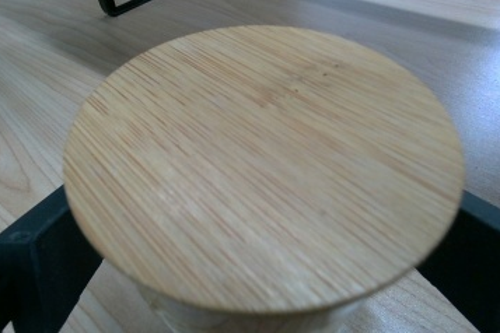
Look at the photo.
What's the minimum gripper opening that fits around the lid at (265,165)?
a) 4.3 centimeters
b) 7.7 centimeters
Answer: b) 7.7 centimeters
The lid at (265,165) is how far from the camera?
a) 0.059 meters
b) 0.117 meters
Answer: a) 0.059 meters
